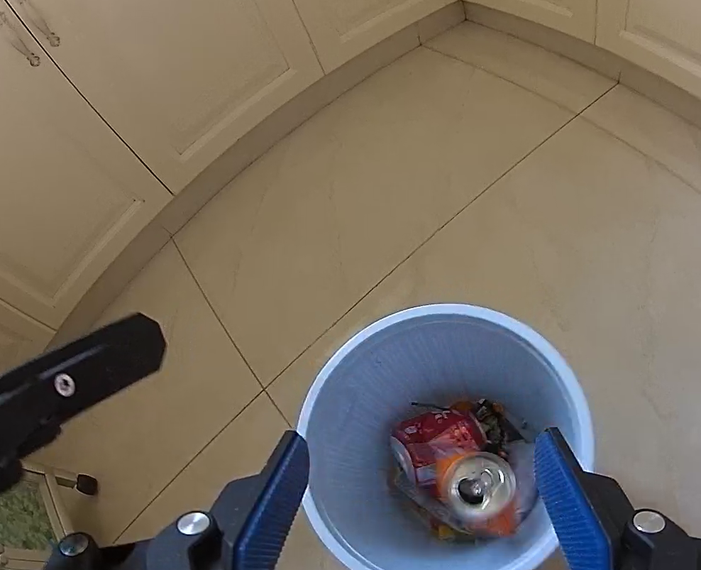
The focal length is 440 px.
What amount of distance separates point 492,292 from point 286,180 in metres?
0.50

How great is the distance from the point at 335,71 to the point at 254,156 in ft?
0.89

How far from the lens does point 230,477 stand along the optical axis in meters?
0.64

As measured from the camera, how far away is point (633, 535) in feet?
0.19

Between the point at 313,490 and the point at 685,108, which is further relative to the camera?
the point at 685,108

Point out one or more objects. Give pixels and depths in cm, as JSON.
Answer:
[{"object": "pale blue bin", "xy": [347, 385], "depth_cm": 40.1}, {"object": "red can", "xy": [435, 438], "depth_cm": 46.4}, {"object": "tiled floor", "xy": [489, 207], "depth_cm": 71.4}, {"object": "orange can", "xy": [479, 490], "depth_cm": 44.2}]

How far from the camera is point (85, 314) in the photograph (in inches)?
36.11

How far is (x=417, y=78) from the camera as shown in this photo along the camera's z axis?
3.133ft

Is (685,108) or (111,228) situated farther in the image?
(111,228)

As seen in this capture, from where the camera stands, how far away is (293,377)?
2.255 ft

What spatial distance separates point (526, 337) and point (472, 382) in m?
0.16

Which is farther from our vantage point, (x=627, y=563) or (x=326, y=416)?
(x=326, y=416)

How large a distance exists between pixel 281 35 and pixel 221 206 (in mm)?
394

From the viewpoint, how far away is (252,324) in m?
0.77

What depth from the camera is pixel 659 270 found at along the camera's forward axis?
1.827ft

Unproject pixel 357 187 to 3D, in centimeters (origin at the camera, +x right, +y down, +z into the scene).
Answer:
(1.1, -18.9, 83.5)

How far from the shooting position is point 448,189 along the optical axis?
761mm

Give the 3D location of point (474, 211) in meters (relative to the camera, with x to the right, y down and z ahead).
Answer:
(0.207, -0.128, 0.720)
